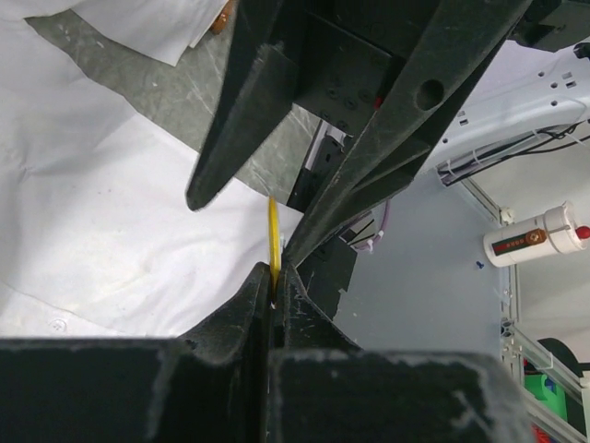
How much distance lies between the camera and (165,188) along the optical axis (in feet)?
1.362

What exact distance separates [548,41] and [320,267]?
34.9 cm

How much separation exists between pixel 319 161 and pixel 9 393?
56.2 cm

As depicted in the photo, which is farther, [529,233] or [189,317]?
[529,233]

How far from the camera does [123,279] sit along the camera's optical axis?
0.356 m

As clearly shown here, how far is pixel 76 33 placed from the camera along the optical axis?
42.0 cm

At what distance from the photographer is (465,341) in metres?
0.661

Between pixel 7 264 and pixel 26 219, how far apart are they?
4.0cm

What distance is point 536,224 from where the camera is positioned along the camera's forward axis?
74.0 cm

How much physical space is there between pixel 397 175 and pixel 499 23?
7.7 cm

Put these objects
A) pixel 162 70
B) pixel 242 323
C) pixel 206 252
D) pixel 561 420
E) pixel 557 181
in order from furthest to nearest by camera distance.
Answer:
pixel 557 181, pixel 561 420, pixel 162 70, pixel 206 252, pixel 242 323

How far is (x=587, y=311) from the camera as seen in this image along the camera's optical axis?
1.425 meters

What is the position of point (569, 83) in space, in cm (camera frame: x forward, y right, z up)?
(39.8, 27.6, 13.9)

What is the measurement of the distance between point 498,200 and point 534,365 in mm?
376

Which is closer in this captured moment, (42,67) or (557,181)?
(42,67)

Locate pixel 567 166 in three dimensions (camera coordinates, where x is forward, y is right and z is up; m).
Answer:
(0.905, 0.624, 0.126)

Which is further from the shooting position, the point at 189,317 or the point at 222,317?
the point at 189,317

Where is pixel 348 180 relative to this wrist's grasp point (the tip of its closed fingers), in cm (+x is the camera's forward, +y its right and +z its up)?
(-1.0, 2.5, 3.3)

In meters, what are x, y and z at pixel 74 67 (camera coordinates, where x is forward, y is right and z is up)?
(0.397, -0.222, 0.154)

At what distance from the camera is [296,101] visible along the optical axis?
19.5 centimetres

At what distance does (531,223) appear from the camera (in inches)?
29.51

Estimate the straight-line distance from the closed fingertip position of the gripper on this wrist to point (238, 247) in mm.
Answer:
290

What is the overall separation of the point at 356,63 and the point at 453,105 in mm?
43

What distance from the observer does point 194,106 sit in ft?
1.591

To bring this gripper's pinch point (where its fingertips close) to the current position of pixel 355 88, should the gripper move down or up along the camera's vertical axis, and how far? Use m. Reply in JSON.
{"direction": "up", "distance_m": 0.076}

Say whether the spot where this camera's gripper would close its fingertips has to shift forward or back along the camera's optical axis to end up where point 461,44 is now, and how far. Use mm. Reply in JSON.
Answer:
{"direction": "back", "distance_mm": 31}

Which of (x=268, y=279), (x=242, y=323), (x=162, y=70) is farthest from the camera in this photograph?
(x=162, y=70)
